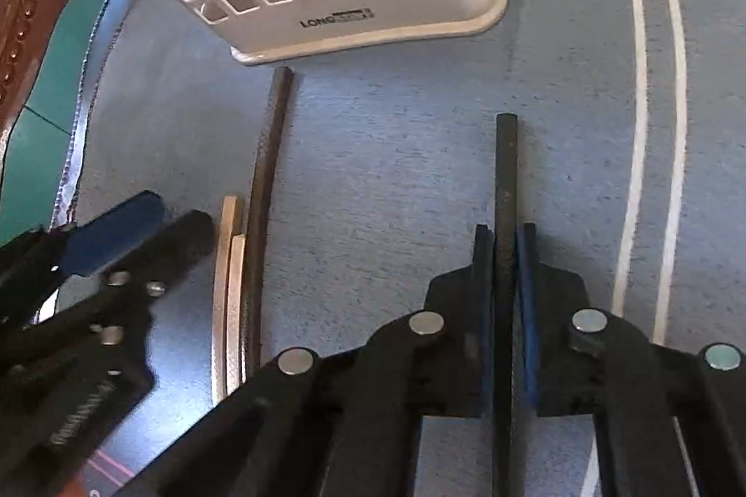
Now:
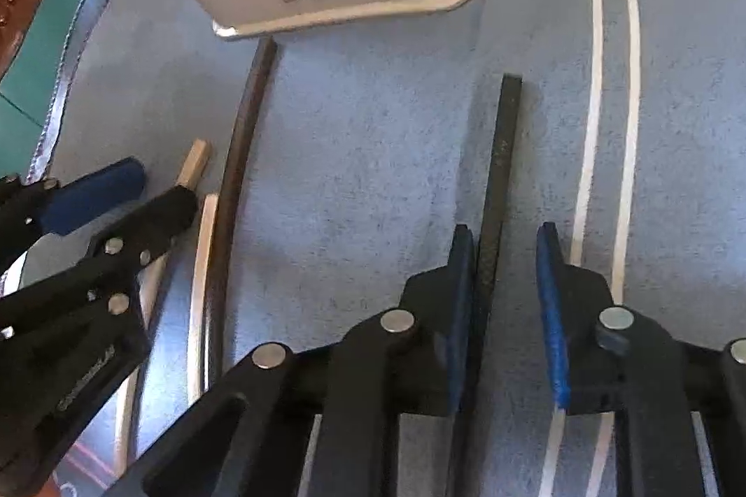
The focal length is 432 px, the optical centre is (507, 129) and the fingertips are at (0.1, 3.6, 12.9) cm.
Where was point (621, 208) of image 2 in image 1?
[667, 227]
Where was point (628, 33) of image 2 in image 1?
[673, 55]
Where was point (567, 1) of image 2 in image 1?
[607, 19]
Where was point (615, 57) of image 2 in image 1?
[660, 82]
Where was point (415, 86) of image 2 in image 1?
[446, 111]
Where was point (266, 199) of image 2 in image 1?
[295, 218]
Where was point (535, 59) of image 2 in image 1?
[574, 85]
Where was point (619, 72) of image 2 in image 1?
[665, 99]
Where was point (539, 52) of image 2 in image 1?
[578, 77]
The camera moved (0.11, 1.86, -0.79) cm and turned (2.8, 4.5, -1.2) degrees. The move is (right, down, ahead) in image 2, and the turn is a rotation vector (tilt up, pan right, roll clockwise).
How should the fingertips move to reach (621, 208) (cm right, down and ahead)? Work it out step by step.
Same point in image 1: (667, 227)
Lens distortion: too large to triangulate
Depth ≈ 12.6 cm
Right of the camera = (x − centre x) × depth / focal length = (621 − 507) × 12.6 / 432 = 3.3 cm
Down from the camera = (y − centre y) × depth / focal length = (208 − 129) × 12.6 / 432 = 2.3 cm
Offset = (right, down, depth) − fingertips = (3.3, 2.3, 12.6) − (0.1, 3.6, 12.9) = (3.2, -1.3, -0.3) cm
Between the fingers? maybe
